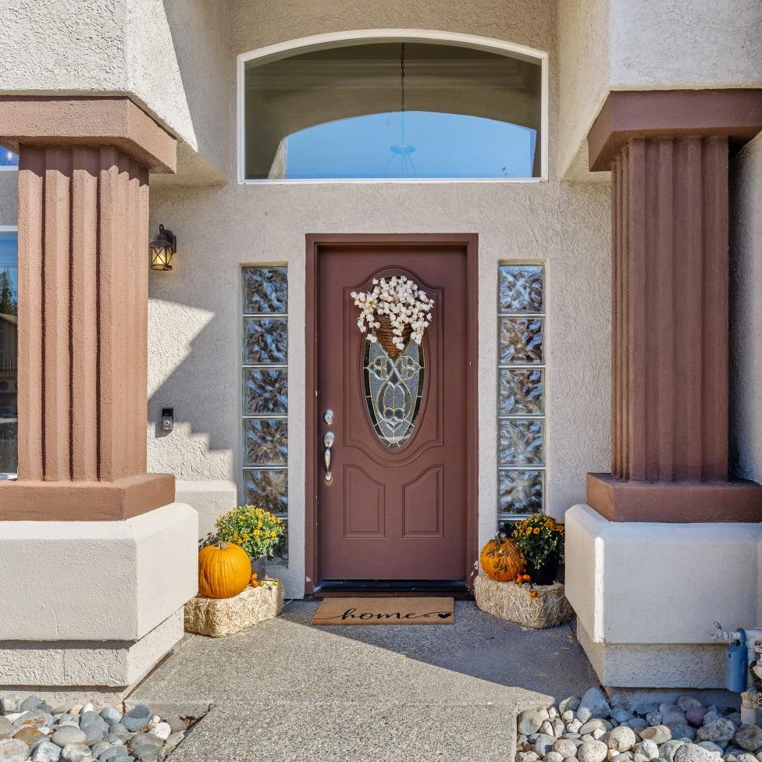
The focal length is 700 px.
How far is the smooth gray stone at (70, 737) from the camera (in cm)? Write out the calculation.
Opposite edges: (50, 736), (86, 736)
Physical span: about 16.5 cm
Apparent span = 86 - 50 = 36 px
Depth = focal length * physical span / apparent span = 700 * 16.5 / 36 = 320.8 cm
